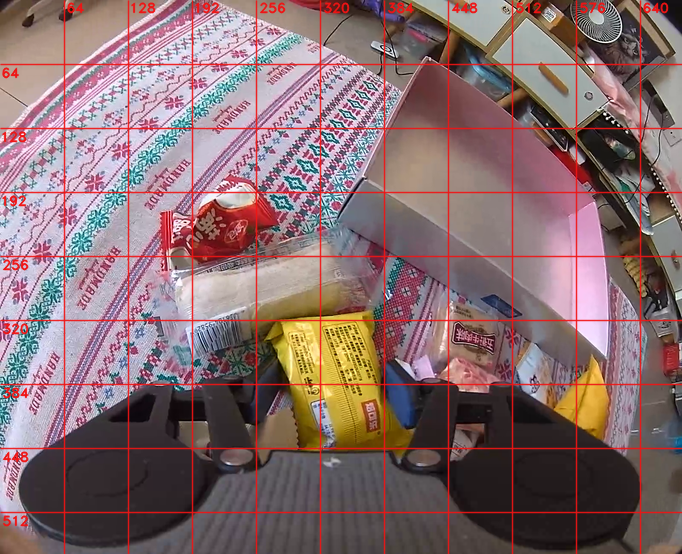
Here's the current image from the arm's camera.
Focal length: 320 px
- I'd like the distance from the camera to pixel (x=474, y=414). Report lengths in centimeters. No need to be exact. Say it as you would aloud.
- nine centimetres
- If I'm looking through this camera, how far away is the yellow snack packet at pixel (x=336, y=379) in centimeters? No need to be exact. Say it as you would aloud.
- thirteen centimetres
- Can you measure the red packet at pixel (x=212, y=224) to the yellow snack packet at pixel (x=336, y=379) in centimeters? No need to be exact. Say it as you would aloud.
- nine centimetres
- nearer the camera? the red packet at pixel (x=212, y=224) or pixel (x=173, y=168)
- the red packet at pixel (x=212, y=224)
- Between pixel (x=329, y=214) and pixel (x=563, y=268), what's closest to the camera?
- pixel (x=329, y=214)
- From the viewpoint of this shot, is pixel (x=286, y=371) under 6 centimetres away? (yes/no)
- no
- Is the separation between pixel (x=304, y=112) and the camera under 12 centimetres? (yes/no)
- no
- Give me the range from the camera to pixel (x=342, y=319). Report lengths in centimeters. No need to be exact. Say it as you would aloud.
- sixteen centimetres
